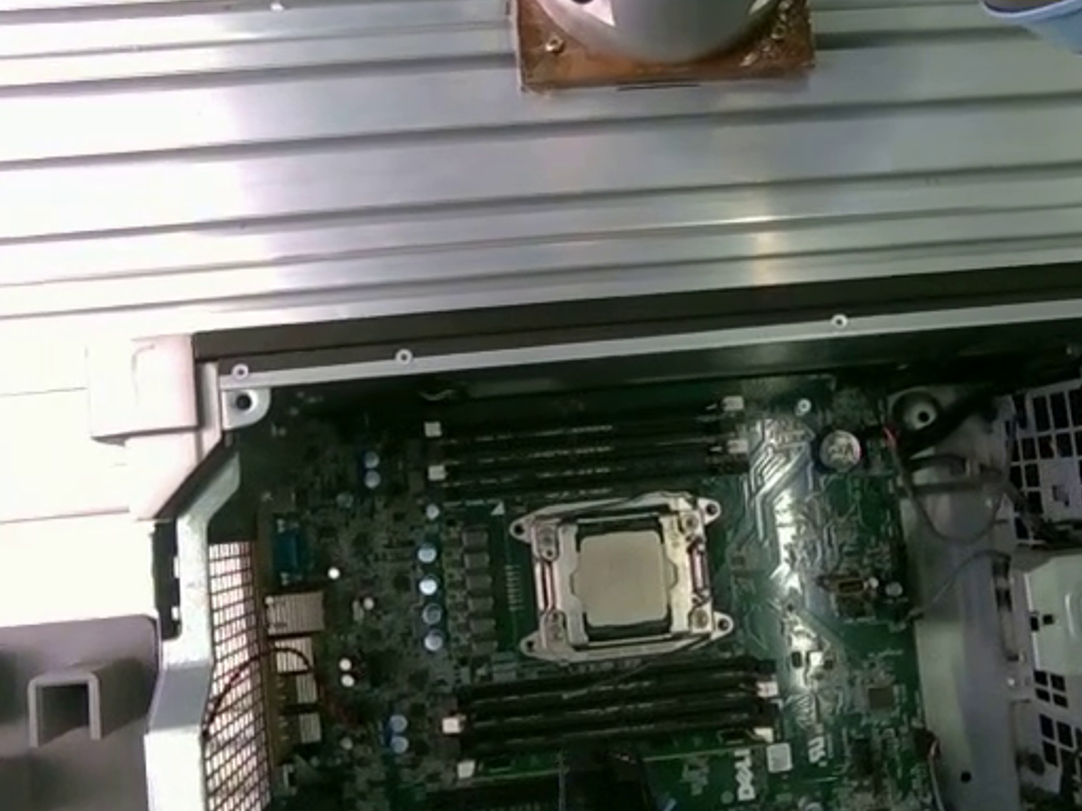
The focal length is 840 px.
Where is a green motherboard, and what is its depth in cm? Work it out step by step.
Pixel: (653, 570)
Endpoints: (301, 637), (907, 622)
Size in the image = √((907 − 301)² + (637 − 622)²) = 606 px
Actual size ≈ 28.6 cm
Depth = focal length × actual size / size in the image = 840 × 28.6 / 606 = 39.6 cm
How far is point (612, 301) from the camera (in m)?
0.259
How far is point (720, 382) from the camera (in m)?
0.411
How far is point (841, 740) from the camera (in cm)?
40.3
